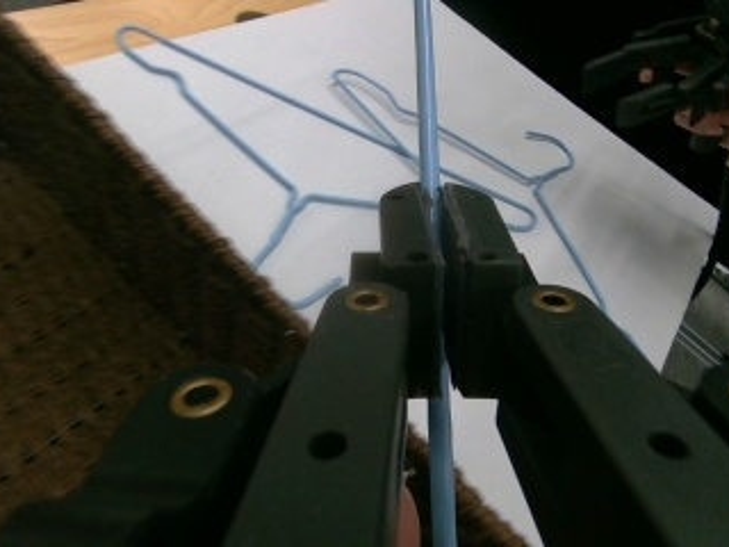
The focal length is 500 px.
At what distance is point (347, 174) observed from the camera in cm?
41.4

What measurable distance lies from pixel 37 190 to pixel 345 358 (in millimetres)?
327

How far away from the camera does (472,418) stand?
32.1 centimetres

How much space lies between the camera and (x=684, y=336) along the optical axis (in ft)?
4.18

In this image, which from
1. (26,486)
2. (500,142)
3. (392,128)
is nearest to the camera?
(26,486)

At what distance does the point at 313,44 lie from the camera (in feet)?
1.65

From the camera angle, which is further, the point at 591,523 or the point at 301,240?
the point at 301,240

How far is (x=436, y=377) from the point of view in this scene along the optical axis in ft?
0.31

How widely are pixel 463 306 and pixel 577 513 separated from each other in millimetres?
39

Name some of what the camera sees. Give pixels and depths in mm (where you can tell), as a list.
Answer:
- thin blue wire hanger [429, 137]
- dark brown woven basket [67, 331]: 279 mm

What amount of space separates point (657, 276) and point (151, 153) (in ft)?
1.49

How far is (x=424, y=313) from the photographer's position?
0.299 feet

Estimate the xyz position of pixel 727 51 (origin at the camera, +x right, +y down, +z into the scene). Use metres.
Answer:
(0.278, -0.170, 0.355)

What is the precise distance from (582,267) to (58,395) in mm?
396

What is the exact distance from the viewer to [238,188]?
0.37 m

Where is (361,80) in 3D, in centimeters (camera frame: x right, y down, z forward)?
(-0.3, -19.1, 49.2)

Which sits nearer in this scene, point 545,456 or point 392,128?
point 545,456

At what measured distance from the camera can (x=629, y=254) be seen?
0.47 meters
